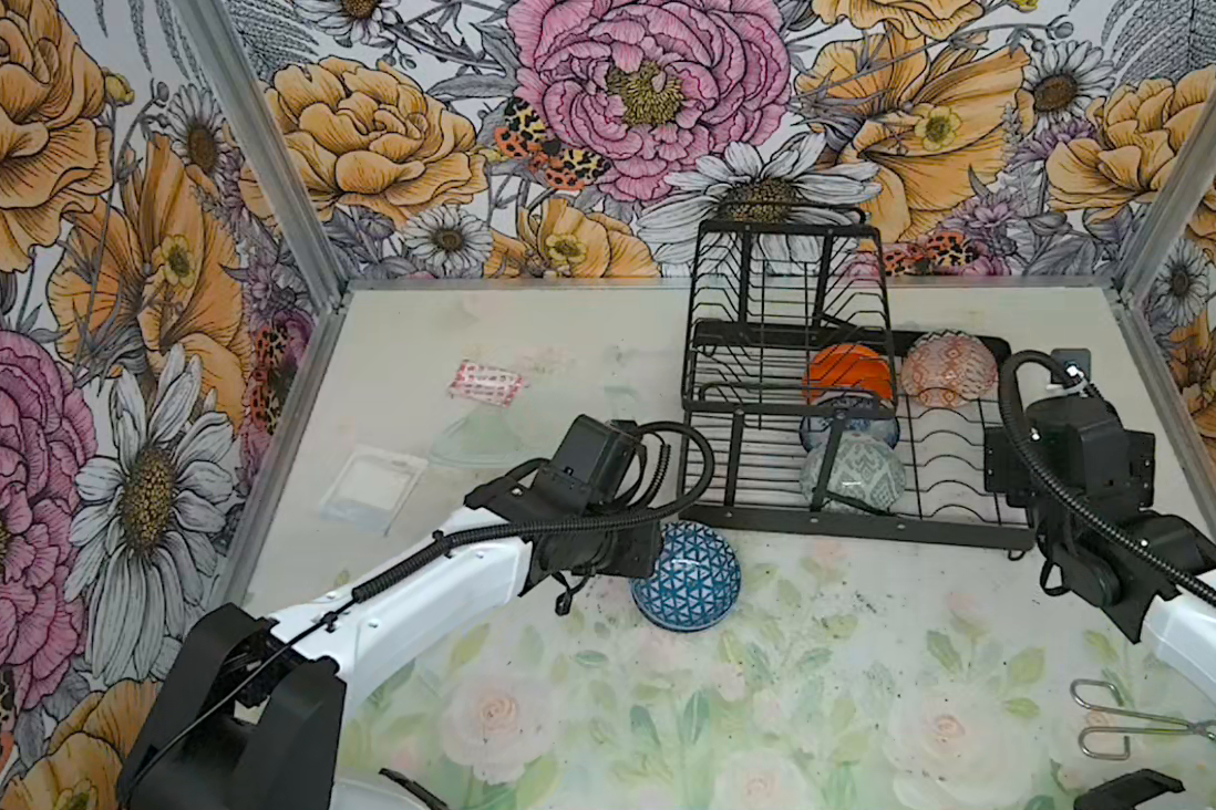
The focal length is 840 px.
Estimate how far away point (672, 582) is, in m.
0.91
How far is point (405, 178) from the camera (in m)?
1.14
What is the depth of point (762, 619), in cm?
91.7
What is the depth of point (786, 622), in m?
0.92
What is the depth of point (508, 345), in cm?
117.0
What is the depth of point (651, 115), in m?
1.06
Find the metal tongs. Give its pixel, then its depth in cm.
(1074, 684), 86.8 cm
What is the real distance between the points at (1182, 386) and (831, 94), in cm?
64.1
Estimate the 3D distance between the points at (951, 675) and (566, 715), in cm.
40.0
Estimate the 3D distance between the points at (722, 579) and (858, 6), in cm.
66.1
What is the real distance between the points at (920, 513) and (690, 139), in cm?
55.1
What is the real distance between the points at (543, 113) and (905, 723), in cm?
81.8
